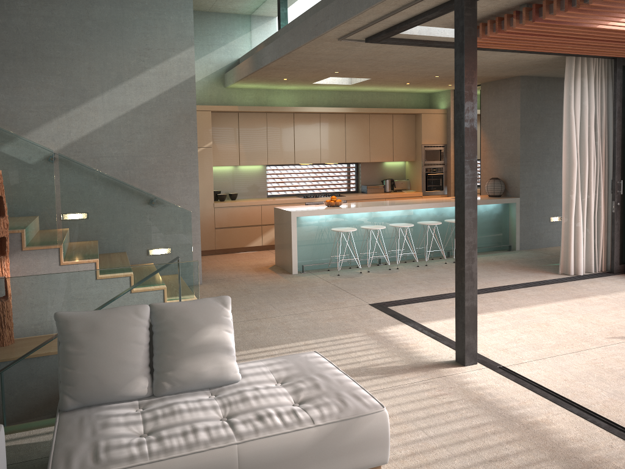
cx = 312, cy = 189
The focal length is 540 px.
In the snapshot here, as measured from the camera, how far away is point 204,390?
9.95ft

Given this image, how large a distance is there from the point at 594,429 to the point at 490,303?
2.84m

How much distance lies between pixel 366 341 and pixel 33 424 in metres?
2.69

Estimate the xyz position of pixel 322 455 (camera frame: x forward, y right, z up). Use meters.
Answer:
(2.60, 0.05, -1.28)

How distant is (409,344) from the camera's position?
15.7 ft

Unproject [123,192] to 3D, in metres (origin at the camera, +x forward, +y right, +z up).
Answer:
(5.53, -1.94, -0.03)

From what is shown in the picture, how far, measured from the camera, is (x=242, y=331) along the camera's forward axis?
523 cm

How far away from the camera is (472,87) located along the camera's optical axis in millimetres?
4153

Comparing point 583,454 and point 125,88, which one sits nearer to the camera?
point 583,454

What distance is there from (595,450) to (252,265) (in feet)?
19.5

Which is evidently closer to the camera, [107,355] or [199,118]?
[107,355]

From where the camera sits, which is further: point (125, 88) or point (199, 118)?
point (199, 118)

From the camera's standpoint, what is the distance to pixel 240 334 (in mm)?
5144

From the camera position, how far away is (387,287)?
22.5 ft

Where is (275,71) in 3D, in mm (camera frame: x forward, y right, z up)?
(8081, -553, 1759)

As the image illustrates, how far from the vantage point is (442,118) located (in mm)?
10924

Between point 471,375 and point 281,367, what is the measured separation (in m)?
1.63

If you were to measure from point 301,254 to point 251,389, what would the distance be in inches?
194

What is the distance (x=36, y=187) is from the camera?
5.24m

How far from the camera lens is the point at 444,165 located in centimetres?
1102

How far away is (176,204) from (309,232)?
200 cm

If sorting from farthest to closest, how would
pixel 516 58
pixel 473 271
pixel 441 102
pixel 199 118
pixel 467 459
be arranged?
pixel 441 102 → pixel 199 118 → pixel 516 58 → pixel 473 271 → pixel 467 459

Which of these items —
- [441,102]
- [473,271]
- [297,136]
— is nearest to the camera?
[473,271]
